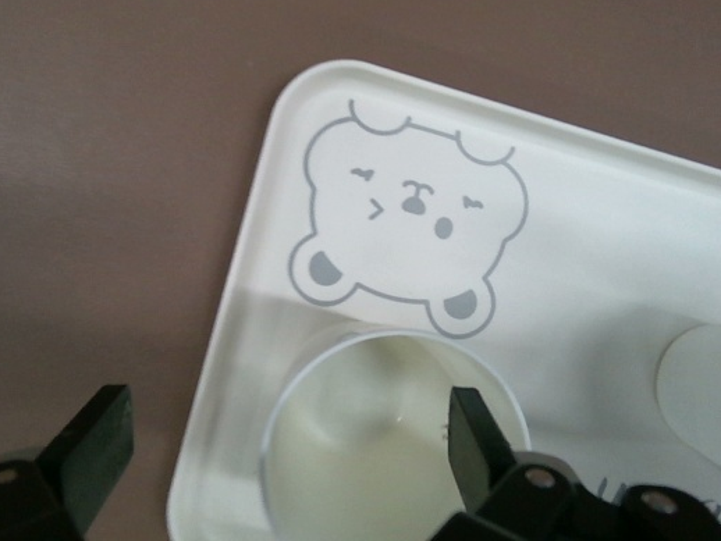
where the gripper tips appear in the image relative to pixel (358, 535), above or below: Above
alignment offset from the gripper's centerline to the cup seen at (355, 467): Right by 2.3 centimeters, down by 4.3 centimeters
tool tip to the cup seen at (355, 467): 6.7 centimeters
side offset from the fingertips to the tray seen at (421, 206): Right by 5.3 centimeters
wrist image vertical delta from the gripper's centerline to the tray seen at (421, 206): Up by 5.9 centimeters
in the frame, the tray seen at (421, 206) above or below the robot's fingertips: Above
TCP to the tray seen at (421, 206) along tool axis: 7.9 centimeters
